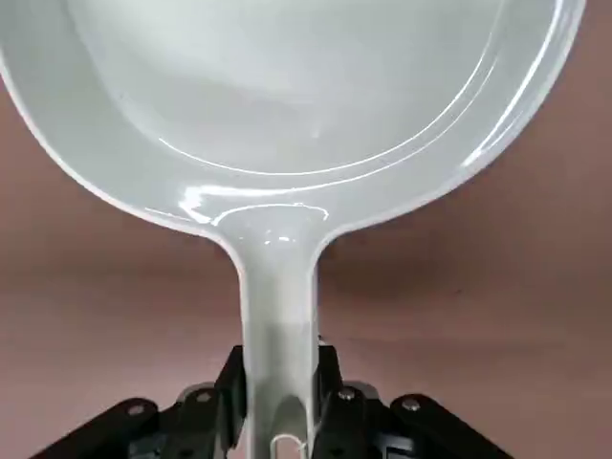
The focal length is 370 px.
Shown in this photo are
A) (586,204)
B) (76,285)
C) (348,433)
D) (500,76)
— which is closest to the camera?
(348,433)

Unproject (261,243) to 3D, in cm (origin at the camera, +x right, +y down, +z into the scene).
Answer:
(-1.8, 0.5, 14.6)

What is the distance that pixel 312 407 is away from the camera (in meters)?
0.131

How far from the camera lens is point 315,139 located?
177mm

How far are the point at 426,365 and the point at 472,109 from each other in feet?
0.872

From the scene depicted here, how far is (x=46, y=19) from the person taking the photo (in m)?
0.158

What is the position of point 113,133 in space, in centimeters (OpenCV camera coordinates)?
(-8.8, -4.5, 16.7)

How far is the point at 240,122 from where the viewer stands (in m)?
0.179

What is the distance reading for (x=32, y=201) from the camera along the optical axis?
319 mm

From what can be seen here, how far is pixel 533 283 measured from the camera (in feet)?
1.046

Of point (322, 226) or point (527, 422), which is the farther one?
point (527, 422)

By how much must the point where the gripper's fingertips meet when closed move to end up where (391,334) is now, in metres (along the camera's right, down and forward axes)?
(0.086, 0.041, 0.186)

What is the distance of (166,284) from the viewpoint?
0.338 m

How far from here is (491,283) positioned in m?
0.321

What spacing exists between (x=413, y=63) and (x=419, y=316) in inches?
9.16

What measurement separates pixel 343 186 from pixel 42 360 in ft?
1.249

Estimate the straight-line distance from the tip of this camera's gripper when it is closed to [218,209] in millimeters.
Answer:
71

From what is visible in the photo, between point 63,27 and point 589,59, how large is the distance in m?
0.328

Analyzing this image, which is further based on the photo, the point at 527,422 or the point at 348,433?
the point at 527,422

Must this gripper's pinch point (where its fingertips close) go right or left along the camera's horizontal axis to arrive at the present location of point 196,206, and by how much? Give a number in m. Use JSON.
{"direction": "left", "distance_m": 0.039}

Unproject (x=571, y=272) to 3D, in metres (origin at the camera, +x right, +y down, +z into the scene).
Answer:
(0.226, 0.035, 0.314)

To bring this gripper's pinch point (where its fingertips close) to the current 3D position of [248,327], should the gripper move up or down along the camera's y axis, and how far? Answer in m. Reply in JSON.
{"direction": "up", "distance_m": 0.019}

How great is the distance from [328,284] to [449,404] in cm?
17.6

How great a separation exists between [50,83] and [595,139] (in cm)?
35.1

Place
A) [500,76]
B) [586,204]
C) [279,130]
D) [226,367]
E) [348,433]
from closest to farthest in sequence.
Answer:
[348,433] → [226,367] → [500,76] → [279,130] → [586,204]

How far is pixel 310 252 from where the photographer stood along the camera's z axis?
0.460ft
